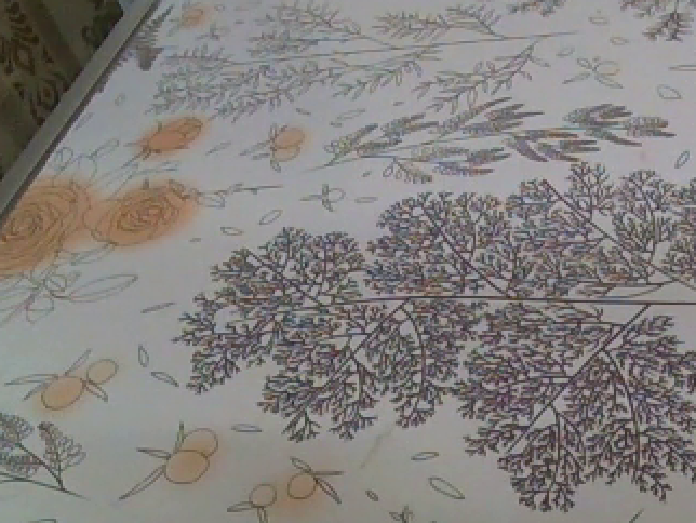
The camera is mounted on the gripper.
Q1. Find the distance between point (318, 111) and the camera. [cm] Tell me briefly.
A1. It's roughly 29.2 centimeters from the lens.

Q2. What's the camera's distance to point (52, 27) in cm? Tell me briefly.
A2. Somewhere near 44.2 centimeters.

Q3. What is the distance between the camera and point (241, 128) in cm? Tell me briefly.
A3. Roughly 29.7 centimeters.

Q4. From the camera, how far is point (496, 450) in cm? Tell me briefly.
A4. Close to 18.4 centimeters.

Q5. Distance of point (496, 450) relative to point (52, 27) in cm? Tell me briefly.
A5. My estimate is 35.1 centimeters.

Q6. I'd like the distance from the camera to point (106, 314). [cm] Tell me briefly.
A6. Close to 24.9 centimeters.

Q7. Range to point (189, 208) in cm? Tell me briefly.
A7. The depth is 27.3 centimeters.

